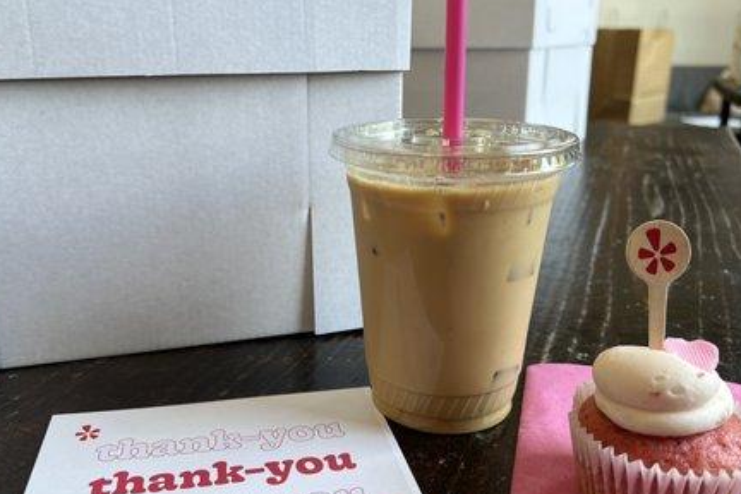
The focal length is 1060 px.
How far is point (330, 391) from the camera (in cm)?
47.2
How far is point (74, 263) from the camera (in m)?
0.49
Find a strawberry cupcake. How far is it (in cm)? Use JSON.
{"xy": [666, 448], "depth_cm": 37.5}
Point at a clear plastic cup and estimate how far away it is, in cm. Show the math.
Pixel: (448, 259)
Edge pixels: (438, 431), (469, 122)
Apparent size = sqrt((469 - 438)^2 + (431 - 122)^2) = 311 px
True size: about 12.5 cm
Depth = focal length * true size / apparent size = 1060 * 12.5 / 311 = 42.6 cm
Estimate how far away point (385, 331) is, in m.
0.44
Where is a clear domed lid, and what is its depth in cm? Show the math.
Pixel: (457, 158)
Edge pixels: (331, 148), (580, 151)
Apparent size = sqrt((580 - 331)^2 + (151 - 148)^2) = 249 px
True size: about 10.0 cm
Depth = focal length * true size / apparent size = 1060 * 10.0 / 249 = 42.6 cm
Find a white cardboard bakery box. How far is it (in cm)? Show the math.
Pixel: (510, 54)
Edge pixels: (412, 54), (590, 52)
Apparent size = sqrt((590 - 412)^2 + (54 - 52)^2) = 178 px
True size: about 14.4 cm
Depth = focal length * true size / apparent size = 1060 * 14.4 / 178 = 85.8 cm
